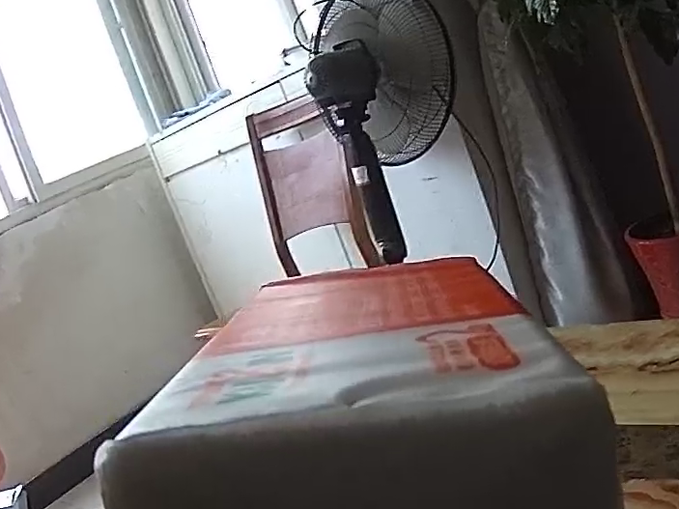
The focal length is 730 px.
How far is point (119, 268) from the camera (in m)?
2.663
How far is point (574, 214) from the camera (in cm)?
163.8
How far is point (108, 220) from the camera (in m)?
2.638
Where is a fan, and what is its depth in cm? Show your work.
Pixel: (382, 68)
Endpoints: (337, 137), (454, 87)
Span in pixels = √((454 - 337)² + (137 - 87)²) = 127 px
True span ≈ 27.3 cm
Depth = focal length × true span / span in pixels = 730 × 27.3 / 127 = 156.9 cm
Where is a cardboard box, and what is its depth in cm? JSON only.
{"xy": [372, 499], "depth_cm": 7.8}
